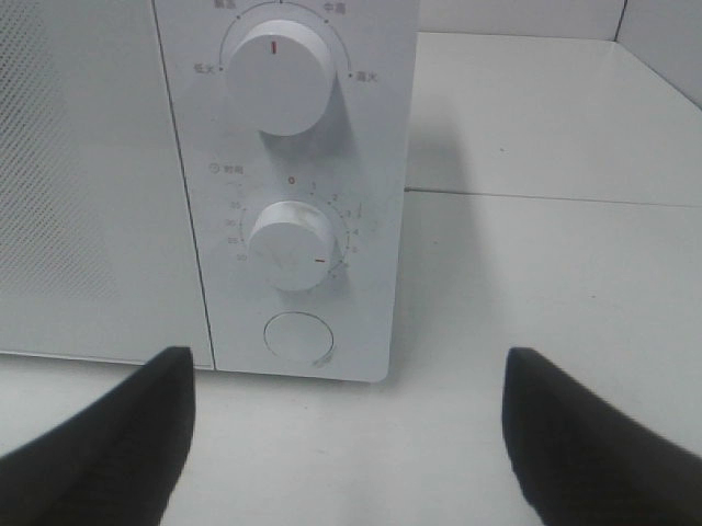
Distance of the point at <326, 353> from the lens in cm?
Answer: 28.1
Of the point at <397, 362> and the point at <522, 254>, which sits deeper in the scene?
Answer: point at <522, 254>
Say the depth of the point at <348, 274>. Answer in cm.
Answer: 25.2
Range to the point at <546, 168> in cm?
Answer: 55.2
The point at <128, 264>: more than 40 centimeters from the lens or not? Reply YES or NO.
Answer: NO
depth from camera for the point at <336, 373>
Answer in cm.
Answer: 28.8
